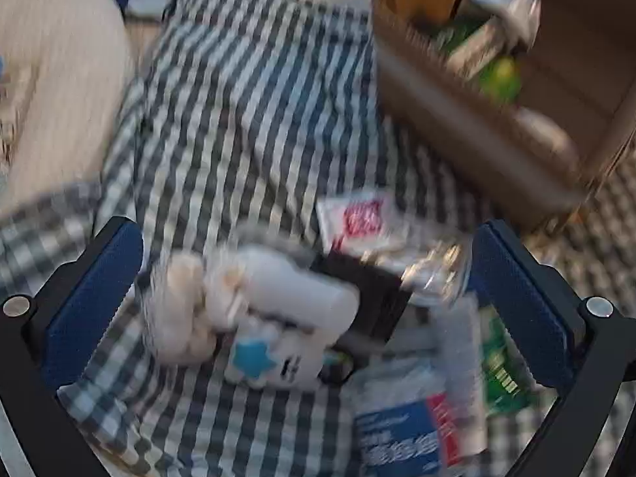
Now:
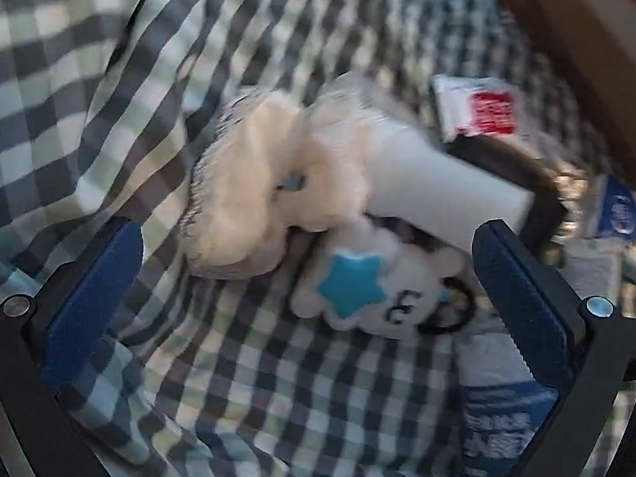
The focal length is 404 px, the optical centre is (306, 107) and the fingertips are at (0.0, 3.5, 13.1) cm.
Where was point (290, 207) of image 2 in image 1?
[205, 319]
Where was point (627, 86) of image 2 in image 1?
[478, 165]
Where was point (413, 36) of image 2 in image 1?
[295, 175]
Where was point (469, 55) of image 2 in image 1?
[345, 176]
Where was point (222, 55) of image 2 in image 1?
[155, 231]
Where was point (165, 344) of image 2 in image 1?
[153, 406]
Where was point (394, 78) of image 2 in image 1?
[282, 214]
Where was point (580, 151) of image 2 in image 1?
[458, 223]
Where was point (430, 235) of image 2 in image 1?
[298, 324]
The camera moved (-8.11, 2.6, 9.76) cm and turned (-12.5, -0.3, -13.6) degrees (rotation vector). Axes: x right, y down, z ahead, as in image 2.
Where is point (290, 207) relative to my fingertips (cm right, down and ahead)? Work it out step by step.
In image 1: (205, 319)
Lens distortion: too large to triangulate
Depth: about 14.8 cm
Right of the camera = (x - centre x) * depth / focal length = (290 - 306) * 14.8 / 404 = -0.6 cm
Down from the camera = (y - centre y) * depth / focal length = (207 - 107) * 14.8 / 404 = 3.7 cm
From the fingertips = (right, down, depth) - fingertips = (-0.6, 3.7, 14.8) - (0.0, 3.5, 13.1) = (-0.6, 0.2, 1.7) cm
Between the fingers? no
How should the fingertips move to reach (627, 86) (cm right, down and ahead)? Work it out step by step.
In image 1: (478, 165)
Lens distortion: too large to triangulate
Depth: about 20.2 cm
Right of the camera: about 21.1 cm
Down from the camera: about -1.4 cm
From the fingertips = (right, down, depth) - fingertips = (21.1, -1.4, 20.2) - (0.0, 3.5, 13.1) = (21.1, -4.9, 7.1) cm
Between the fingers? no
